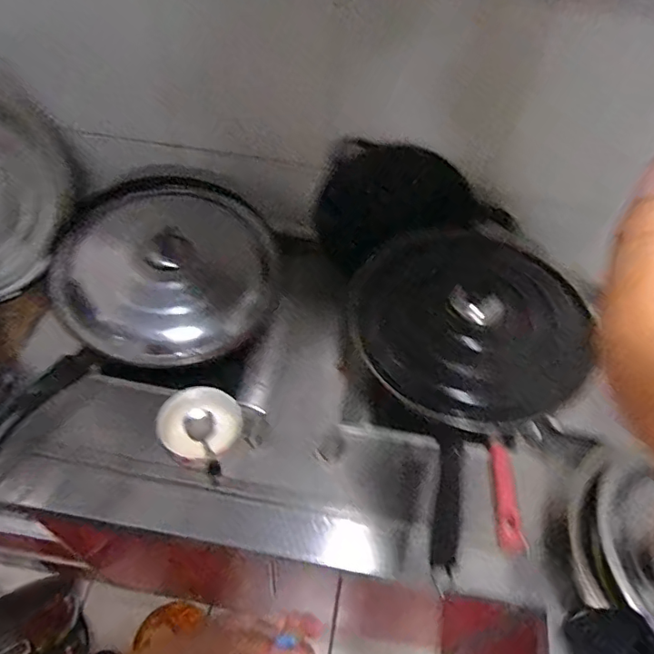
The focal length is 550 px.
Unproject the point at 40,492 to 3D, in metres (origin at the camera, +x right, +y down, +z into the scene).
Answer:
(-0.487, 0.282, 0.942)

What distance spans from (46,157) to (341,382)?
2.309ft

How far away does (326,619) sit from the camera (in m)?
1.380

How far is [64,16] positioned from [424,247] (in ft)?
2.067

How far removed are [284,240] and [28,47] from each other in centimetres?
49.9

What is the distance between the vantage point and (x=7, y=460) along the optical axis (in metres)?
0.819

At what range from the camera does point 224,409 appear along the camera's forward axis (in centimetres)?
81.0

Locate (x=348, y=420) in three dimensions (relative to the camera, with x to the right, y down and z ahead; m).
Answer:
(0.032, 0.140, 0.830)

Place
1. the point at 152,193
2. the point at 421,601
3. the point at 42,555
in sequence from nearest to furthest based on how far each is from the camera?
1. the point at 152,193
2. the point at 42,555
3. the point at 421,601

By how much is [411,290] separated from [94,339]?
1.519ft

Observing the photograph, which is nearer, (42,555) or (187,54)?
(187,54)

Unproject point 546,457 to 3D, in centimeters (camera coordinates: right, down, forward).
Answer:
(33.0, 19.6, 83.2)

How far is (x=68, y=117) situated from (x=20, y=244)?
0.248 m

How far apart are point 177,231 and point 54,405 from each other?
0.316 meters

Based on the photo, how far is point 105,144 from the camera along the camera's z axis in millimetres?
1035

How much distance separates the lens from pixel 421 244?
0.831m

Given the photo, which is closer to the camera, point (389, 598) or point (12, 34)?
point (12, 34)

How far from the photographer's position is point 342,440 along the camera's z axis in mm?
818

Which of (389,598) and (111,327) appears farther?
(389,598)

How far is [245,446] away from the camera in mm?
789

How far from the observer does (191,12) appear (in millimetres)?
804

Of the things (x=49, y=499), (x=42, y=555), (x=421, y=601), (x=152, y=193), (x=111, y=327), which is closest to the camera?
(x=111, y=327)

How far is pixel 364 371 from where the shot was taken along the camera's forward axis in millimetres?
844
